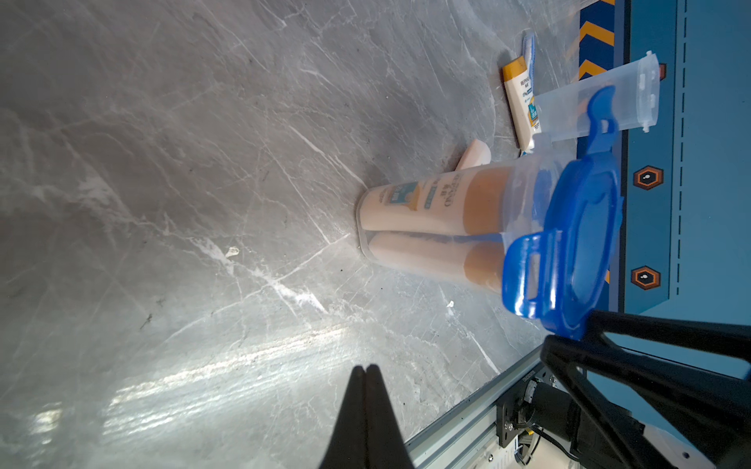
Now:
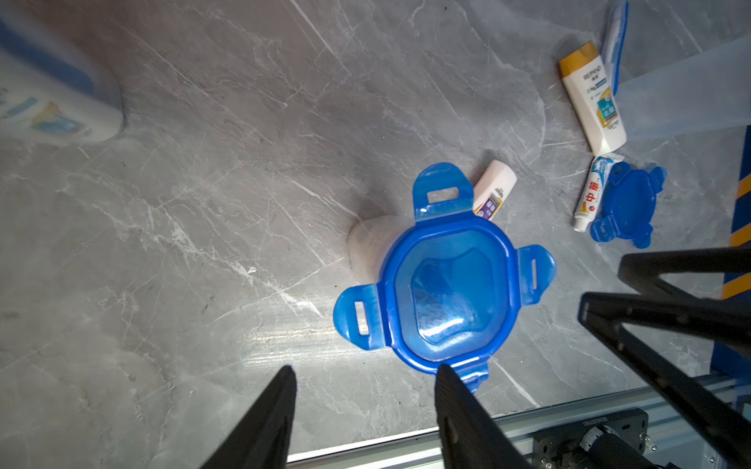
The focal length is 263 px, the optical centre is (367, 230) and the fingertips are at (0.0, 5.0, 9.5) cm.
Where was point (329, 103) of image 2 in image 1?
[334, 40]
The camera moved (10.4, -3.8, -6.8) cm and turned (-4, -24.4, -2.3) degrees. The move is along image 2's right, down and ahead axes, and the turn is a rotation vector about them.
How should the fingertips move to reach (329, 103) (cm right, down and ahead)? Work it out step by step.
Same point in image 1: (334, 40)
Lens distortion: small
Corrected for the turn = (334, 40) rotated by (4, 24.4, 2.3) degrees = (459, 2)
Parallax in x = 459 - 329 = 130 px
Pixels from centre = 459 - 367 = 92 px
Depth = (focal length × move right - pixels from centre × move ahead) / parallax = (263 × 10.4 - 92 × (-6.8)) / 130 = (2735.2 - (-625.6)) / 130 = 3360.8 / 130 = 25.9 cm
Right of the camera ≈ -3.8 cm
Down from the camera ≈ -11.7 cm
Offset = (right, down, depth) - fingertips = (-3.8, -11.7, 25.9) - (0.0, 5.0, 9.5) = (-3.8, -16.7, 16.4) cm
Would closing now pinch that exact spot? no
